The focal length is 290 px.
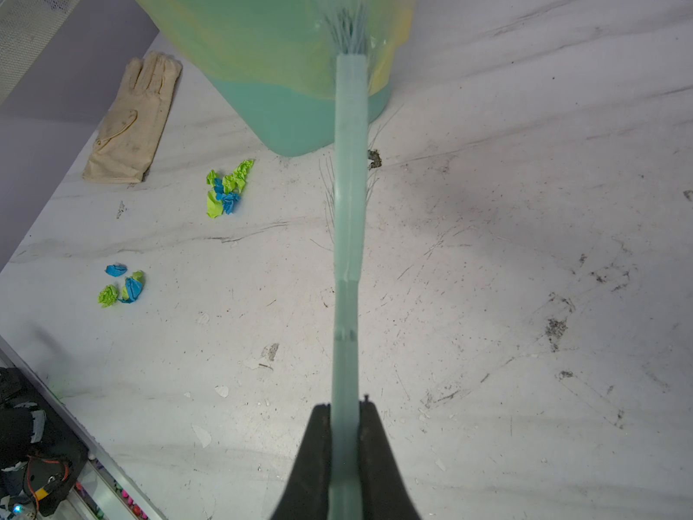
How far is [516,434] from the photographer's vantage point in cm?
25.5

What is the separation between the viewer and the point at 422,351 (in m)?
0.290

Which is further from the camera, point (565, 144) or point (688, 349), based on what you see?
point (565, 144)

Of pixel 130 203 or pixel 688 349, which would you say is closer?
pixel 688 349

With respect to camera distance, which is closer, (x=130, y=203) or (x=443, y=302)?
(x=443, y=302)

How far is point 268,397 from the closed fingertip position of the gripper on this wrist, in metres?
0.249

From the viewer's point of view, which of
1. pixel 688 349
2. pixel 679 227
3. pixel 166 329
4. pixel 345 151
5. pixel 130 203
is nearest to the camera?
pixel 345 151

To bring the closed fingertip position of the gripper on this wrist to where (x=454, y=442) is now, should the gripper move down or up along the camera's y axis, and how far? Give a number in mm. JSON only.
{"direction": "down", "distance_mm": 102}

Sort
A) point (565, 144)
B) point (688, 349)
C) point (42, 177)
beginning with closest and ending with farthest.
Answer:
point (688, 349) < point (565, 144) < point (42, 177)

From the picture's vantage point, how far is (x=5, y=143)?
468 millimetres

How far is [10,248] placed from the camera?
1.698 ft

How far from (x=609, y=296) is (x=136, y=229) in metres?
0.577

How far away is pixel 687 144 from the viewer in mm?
282

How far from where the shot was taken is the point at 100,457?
0.346 metres

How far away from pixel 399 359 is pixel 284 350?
12.5cm

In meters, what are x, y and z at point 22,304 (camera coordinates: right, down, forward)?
(-0.503, 0.065, 0.446)

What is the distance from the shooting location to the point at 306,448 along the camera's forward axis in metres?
0.075

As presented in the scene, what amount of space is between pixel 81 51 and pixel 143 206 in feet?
1.048

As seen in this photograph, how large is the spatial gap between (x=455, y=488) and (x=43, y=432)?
482mm

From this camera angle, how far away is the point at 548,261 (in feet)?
0.933

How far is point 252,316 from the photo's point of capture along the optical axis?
34.3 centimetres

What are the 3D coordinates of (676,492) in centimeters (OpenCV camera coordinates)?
(24.3, 16.0, 22.4)

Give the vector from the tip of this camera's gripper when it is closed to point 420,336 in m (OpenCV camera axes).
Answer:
(0.076, 0.023, 0.198)

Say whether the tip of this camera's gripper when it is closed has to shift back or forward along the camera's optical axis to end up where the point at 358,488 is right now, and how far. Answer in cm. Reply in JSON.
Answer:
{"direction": "back", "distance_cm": 2.1}

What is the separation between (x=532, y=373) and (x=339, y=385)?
253 millimetres

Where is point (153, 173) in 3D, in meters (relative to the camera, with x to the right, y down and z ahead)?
(-0.306, -0.128, 0.452)

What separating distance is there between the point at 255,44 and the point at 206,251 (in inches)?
9.91
